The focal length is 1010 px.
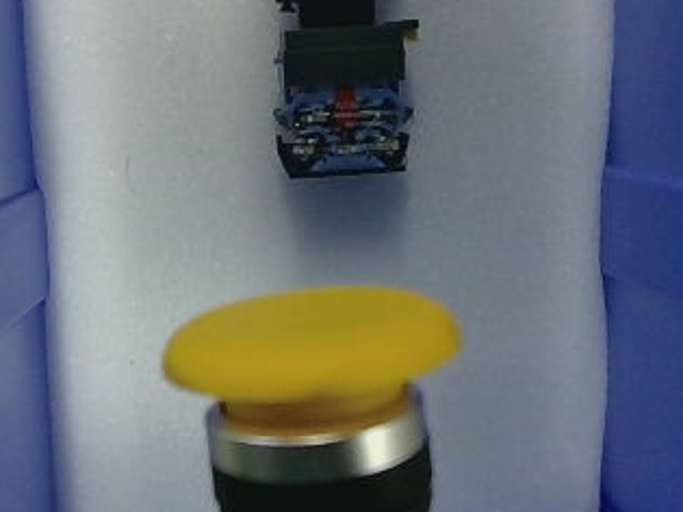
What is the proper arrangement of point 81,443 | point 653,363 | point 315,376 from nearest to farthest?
1. point 315,376
2. point 653,363
3. point 81,443

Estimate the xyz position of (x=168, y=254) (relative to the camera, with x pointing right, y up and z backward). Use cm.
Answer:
(-5.2, 0.0, -29.9)

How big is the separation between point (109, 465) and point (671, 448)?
0.533 ft

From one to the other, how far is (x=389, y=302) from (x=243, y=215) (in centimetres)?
15.7

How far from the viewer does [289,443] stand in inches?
4.88

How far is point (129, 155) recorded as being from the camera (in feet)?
0.961

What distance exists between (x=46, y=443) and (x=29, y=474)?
1.9 centimetres

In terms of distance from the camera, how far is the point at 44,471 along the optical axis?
0.968ft

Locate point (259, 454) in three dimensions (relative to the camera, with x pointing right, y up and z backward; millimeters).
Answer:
(-10, -25, -125)

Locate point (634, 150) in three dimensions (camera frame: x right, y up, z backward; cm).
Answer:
(8.2, 3.0, -28.9)

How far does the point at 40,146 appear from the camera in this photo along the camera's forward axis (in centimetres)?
28.9

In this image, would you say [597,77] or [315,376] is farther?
[597,77]

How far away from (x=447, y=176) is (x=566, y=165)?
36mm

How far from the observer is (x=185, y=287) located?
0.989ft

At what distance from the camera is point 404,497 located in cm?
12.9

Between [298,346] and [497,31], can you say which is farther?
[497,31]

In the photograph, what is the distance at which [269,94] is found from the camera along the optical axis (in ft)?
0.965

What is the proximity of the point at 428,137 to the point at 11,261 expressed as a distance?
0.411ft

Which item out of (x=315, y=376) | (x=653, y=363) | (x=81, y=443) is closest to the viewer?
(x=315, y=376)

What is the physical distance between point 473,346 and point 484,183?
0.050 m

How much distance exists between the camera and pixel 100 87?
28.9 cm

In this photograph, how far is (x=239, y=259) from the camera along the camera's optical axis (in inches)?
11.88
